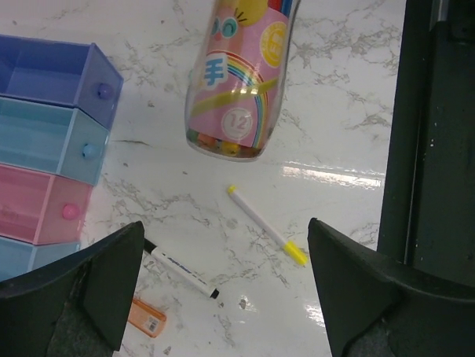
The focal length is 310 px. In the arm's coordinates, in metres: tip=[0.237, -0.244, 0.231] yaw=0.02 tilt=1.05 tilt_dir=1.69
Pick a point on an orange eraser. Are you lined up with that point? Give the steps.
Orange eraser: pixel (144, 318)
Where the gripper would land, going straight down: (257, 235)
Offset right in the image ≈ -0.130 m
Offset up in the image ≈ -0.093 m
Image right, in the arm's axes = (cos(yaw), sin(yaw)) = (cos(0.02), sin(0.02)) = (1.000, 0.020)
Image up, in the arm's axes = (-sin(yaw), cos(yaw)) = (-0.020, 1.000)
Move = offset right × image right + offset up × image up = -0.130 × (1.000, 0.020) + (-0.093) × (-0.020, 1.000) = (-0.128, -0.096) m
Goal = tip + move = (0.237, -0.244) + (-0.128, -0.096) = (0.109, -0.340) m
Length of the move = √((-0.128)² + (-0.096)²) = 0.160 m
Lined up (within 0.02 m)? 0.160 ≥ 0.02, so no
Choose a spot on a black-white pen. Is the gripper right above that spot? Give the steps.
Black-white pen: pixel (155, 251)
Where the gripper would land, going straight down: (257, 235)
Offset right in the image ≈ -0.120 m
Offset up in the image ≈ -0.019 m
Image right, in the arm's axes = (cos(yaw), sin(yaw)) = (cos(0.02), sin(0.02)) = (1.000, 0.020)
Image up, in the arm's axes = (-sin(yaw), cos(yaw)) = (-0.020, 1.000)
Move = offset right × image right + offset up × image up = -0.120 × (1.000, 0.020) + (-0.019) × (-0.020, 1.000) = (-0.120, -0.021) m
Goal = tip + move = (0.237, -0.244) + (-0.120, -0.021) = (0.117, -0.265) m
Length of the move = √((-0.120)² + (-0.021)²) = 0.122 m
Lined up (within 0.02 m)? 0.122 ≥ 0.02, so no
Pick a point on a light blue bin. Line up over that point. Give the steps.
Light blue bin: pixel (23, 134)
Where the gripper would land, going straight down: (257, 235)
Offset right in the image ≈ -0.310 m
Offset up in the image ≈ 0.135 m
Image right, in the arm's axes = (cos(yaw), sin(yaw)) = (cos(0.02), sin(0.02)) = (1.000, 0.020)
Image up, in the arm's axes = (-sin(yaw), cos(yaw)) = (-0.020, 1.000)
Move = offset right × image right + offset up × image up = -0.310 × (1.000, 0.020) + 0.135 × (-0.020, 1.000) = (-0.313, 0.129) m
Goal = tip + move = (0.237, -0.244) + (-0.313, 0.129) = (-0.076, -0.115) m
Length of the move = √((-0.313)² + 0.129²) = 0.339 m
Already lined up (within 0.02 m)? 0.339 ≥ 0.02, so no
